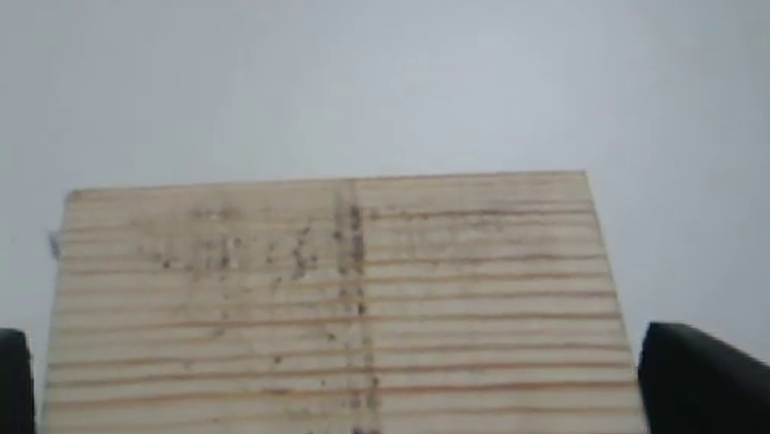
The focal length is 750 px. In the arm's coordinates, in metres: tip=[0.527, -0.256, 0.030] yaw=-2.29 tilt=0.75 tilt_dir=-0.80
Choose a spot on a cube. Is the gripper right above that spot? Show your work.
Cube: pixel (331, 383)
Spot straight below the gripper: (338, 410)
Offset right in the picture ~ -0.003 m
Offset up in the picture ~ 0.000 m
Picture right, in the arm's axes = (cos(yaw), sin(yaw)) = (cos(-2.29), sin(-2.29)) = (-0.659, -0.752)
Picture up, in the arm's axes = (-sin(yaw), cos(yaw)) = (0.752, -0.659)
Move = offset right * picture right + offset up * picture up = -0.003 * (-0.659, -0.752) + 0.000 * (0.752, -0.659) = (0.002, 0.002) m
New position = tip + move = (0.527, -0.256) + (0.002, 0.002) = (0.529, -0.254) m
Distance to move = sqrt(0.002**2 + 0.002**2) = 0.003 m
Lined up (within 0.02 m)? 0.003 < 0.02, so yes
